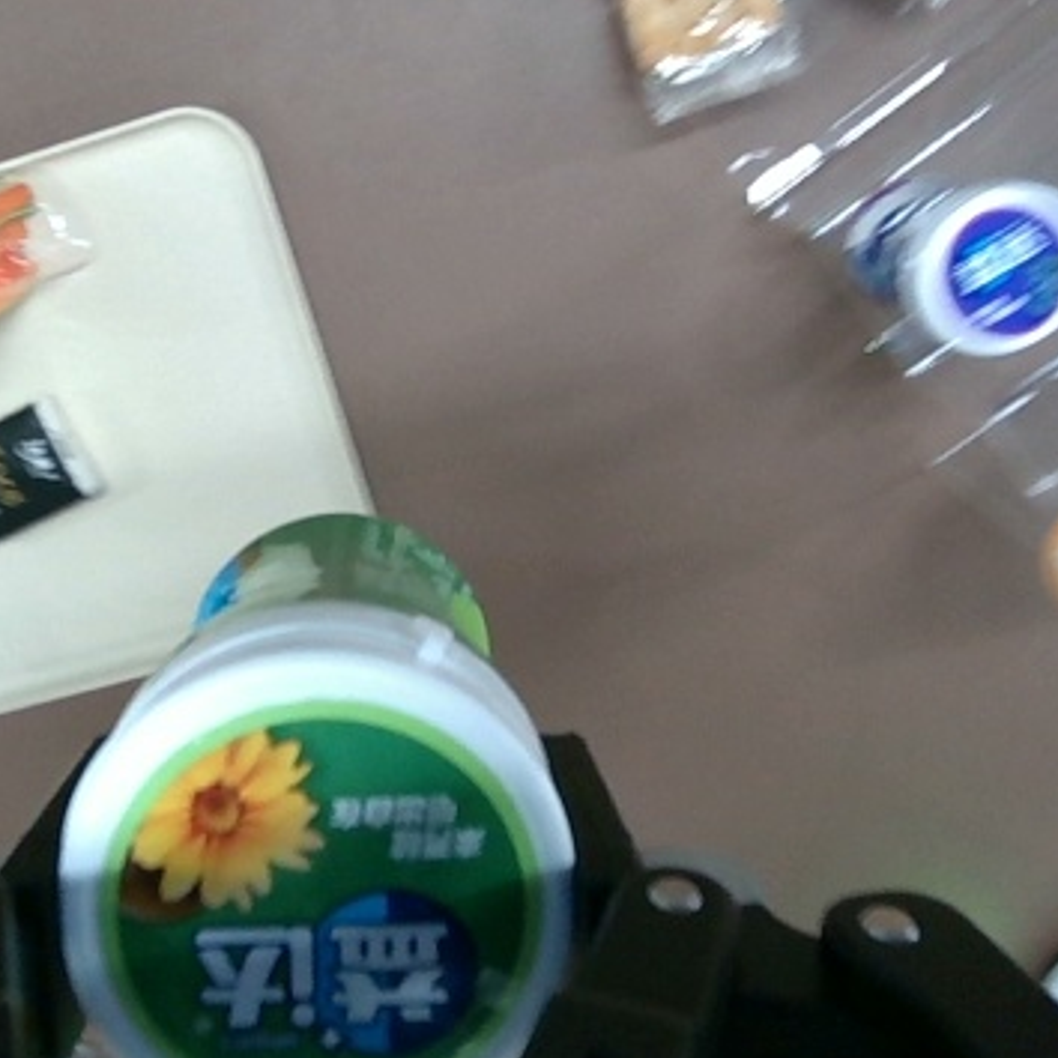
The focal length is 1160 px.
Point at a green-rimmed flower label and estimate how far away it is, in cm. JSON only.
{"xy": [324, 889], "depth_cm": 11.9}
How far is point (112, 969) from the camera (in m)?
0.12
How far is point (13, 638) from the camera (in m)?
0.60
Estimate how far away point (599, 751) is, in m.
0.60
